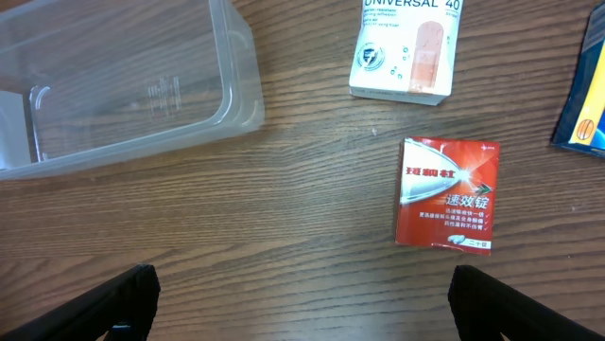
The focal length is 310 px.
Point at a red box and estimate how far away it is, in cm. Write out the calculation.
Position in the image: (448, 170)
Endpoints: (441, 247), (451, 139)
Apparent span = √((451 − 441)² + (247 − 139)²) = 108 px
Actual span ≈ 8.5 cm
Depth = focal length × actual span / apparent span = 310 × 8.5 / 108 = 24.4 cm
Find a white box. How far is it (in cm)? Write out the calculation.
Position in the image: (402, 70)
Endpoints: (357, 41), (454, 54)
Apparent span = √((454 − 357)² + (54 − 41)²) = 98 px
Actual span ≈ 7.3 cm
Depth = focal length × actual span / apparent span = 310 × 7.3 / 98 = 23.1 cm
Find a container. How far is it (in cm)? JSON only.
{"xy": [130, 80], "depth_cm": 34.1}
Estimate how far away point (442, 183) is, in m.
0.238
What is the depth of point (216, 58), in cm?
31.6
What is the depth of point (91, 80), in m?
0.354
